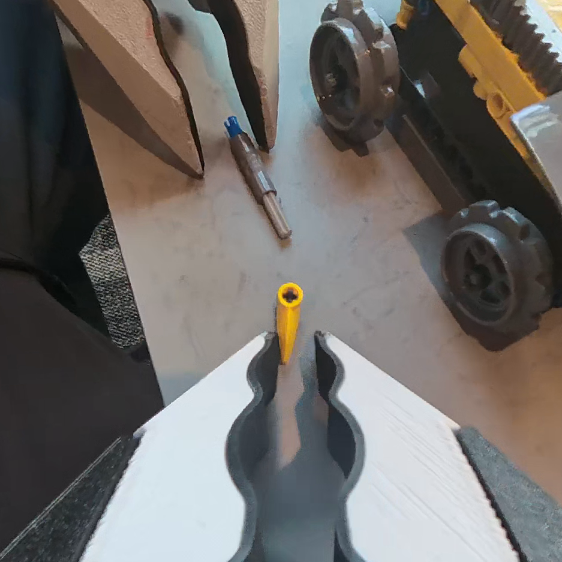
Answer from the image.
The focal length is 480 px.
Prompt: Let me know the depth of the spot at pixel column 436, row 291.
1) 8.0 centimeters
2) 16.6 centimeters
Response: 2

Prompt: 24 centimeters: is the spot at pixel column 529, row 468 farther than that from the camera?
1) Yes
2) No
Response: 2

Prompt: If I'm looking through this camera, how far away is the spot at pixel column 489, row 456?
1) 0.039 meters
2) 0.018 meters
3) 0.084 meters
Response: 3

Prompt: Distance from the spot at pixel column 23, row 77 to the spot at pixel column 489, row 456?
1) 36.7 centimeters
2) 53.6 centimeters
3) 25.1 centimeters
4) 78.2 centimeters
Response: 1

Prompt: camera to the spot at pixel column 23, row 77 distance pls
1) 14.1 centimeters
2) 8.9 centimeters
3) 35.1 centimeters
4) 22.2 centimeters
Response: 3

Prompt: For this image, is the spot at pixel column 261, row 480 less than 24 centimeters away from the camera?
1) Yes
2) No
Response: 1

